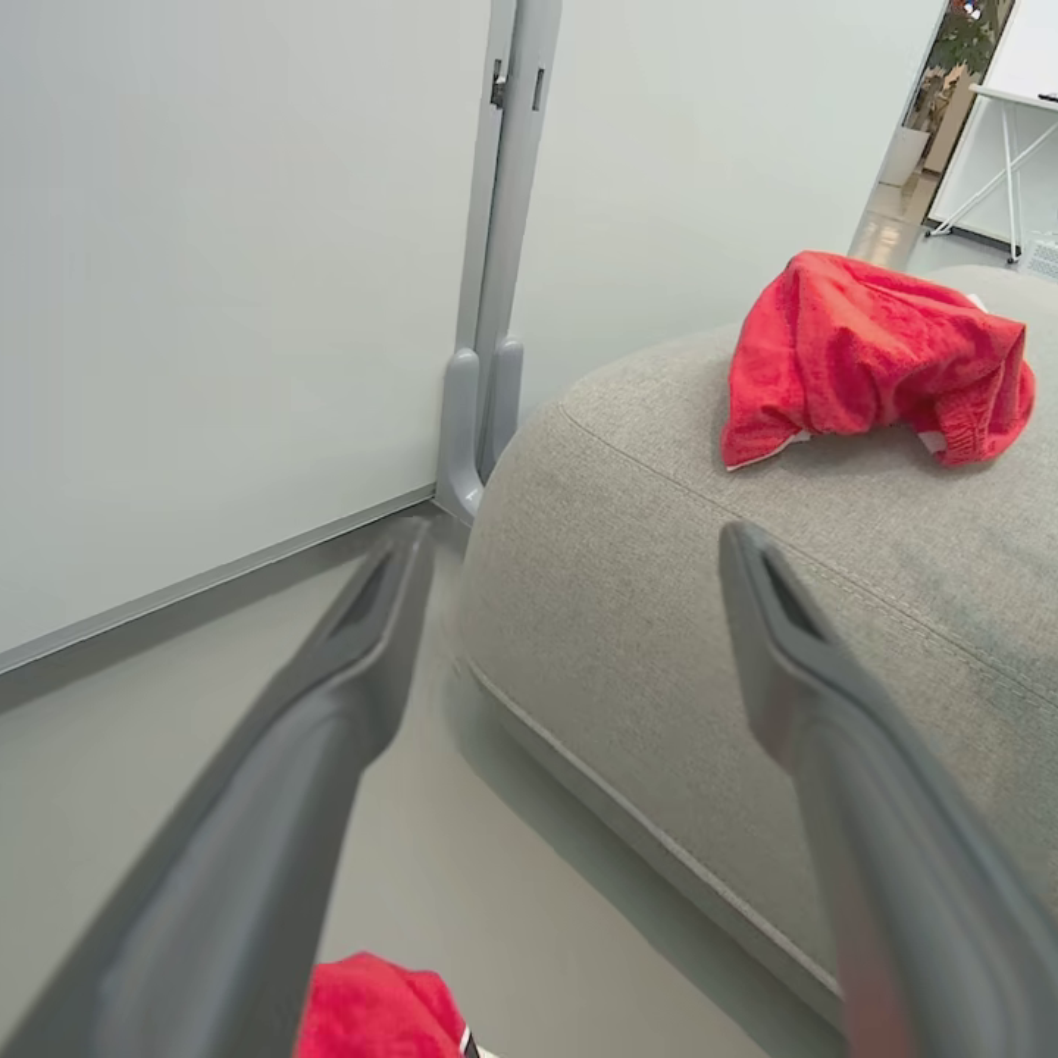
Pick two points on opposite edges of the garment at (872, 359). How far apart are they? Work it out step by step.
Physical size ≈ 15.6 cm
Endpoints: (732, 361), (1023, 357)
Size in pixels = sqrt((1023 - 732)^2 + (361 - 357)^2) = 291 px
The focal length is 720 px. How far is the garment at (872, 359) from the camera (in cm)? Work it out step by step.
Distance from the camera = focal length * physical size / size in pixels = 720 * 15.6 / 291 = 38.6 cm
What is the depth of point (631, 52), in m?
0.720
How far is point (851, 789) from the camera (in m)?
0.068
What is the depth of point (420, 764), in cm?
59.9
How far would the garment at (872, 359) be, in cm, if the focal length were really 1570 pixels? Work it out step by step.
Distance from the camera = focal length * physical size / size in pixels = 1570 * 15.6 / 291 = 84.2 cm
